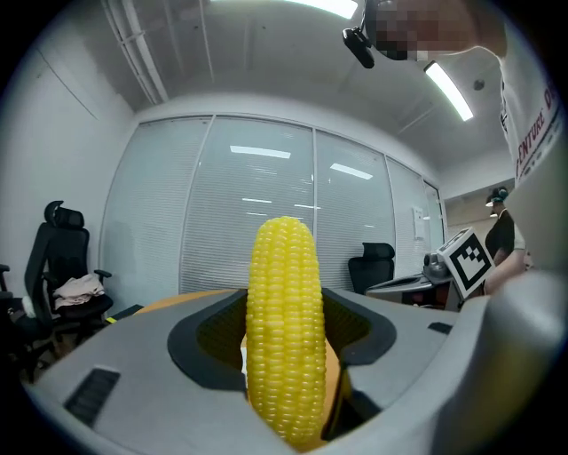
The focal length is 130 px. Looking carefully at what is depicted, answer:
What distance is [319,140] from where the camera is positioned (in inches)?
50.17

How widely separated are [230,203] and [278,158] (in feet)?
1.926

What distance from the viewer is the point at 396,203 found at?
4.631 ft

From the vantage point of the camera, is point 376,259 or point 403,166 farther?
point 403,166

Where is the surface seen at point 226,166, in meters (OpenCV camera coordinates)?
(-0.488, -0.504, 1.040)

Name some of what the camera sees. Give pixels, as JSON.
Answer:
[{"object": "yellow corn cob", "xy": [284, 328]}]

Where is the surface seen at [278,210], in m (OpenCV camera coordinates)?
(-0.047, -0.126, 1.080)

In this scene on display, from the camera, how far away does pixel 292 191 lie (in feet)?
3.701

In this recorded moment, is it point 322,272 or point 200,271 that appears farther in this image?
point 322,272

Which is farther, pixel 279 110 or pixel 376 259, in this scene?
pixel 279 110

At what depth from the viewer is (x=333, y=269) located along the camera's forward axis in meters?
1.103

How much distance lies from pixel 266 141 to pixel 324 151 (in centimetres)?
59.6

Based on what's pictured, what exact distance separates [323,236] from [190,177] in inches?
49.15

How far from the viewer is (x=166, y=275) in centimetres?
82.6

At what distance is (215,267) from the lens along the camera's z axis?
918mm

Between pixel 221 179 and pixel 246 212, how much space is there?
0.354 m

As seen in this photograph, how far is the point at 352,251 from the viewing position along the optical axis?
117.2 cm

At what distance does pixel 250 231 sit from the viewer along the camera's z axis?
3.321 ft
